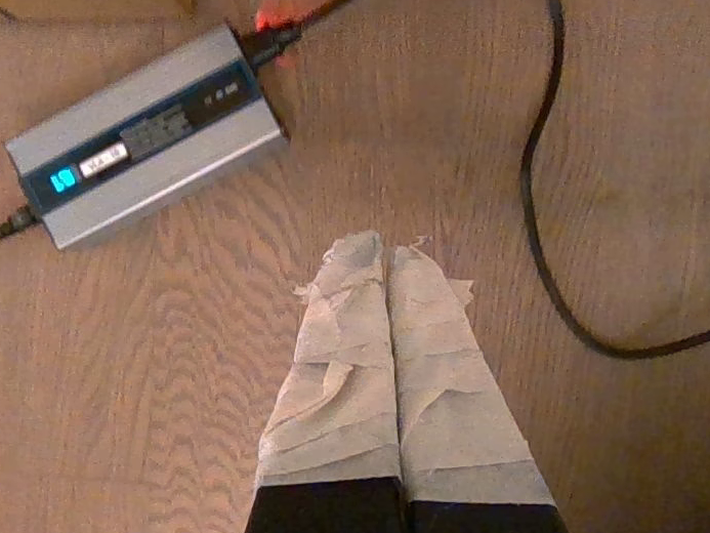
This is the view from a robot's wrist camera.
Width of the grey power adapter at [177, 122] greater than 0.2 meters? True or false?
False.

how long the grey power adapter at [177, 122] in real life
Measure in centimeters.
22.0 centimeters.

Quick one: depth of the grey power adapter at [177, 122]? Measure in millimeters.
561 millimeters.

